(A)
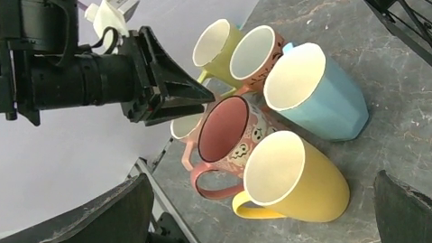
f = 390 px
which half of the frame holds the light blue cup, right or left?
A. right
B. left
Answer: A
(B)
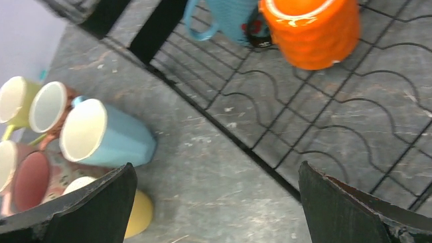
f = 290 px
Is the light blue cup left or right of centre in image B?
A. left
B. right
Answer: A
